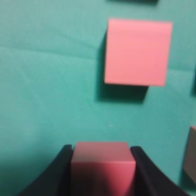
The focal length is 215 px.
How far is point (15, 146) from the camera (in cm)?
14.6
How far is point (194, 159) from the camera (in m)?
0.134
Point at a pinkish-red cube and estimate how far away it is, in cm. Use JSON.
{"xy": [102, 169], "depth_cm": 10.1}
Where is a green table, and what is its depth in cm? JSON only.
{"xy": [27, 88], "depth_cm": 13.7}
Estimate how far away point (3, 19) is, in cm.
12.7
